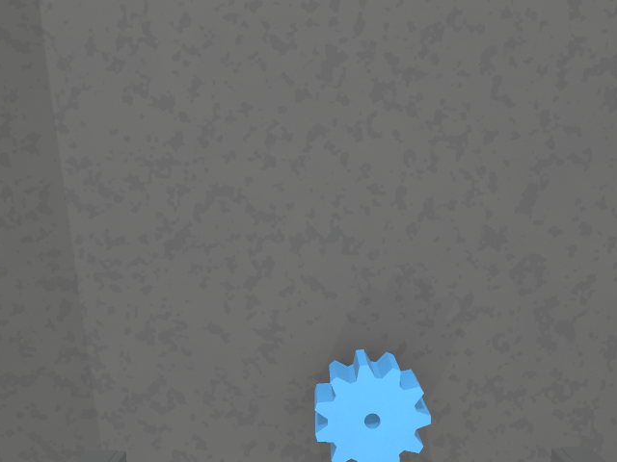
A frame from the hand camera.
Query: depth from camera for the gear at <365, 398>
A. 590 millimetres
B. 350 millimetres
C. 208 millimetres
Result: C. 208 millimetres
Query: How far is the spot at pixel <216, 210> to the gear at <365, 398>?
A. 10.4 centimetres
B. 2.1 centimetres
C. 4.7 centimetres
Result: A. 10.4 centimetres
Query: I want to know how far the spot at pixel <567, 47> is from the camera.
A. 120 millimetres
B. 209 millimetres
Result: B. 209 millimetres
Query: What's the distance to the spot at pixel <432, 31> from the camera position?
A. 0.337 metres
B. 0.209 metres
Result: B. 0.209 metres
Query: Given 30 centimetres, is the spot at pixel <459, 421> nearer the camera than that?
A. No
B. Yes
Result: B. Yes
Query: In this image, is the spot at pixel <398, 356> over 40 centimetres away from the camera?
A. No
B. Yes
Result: A. No
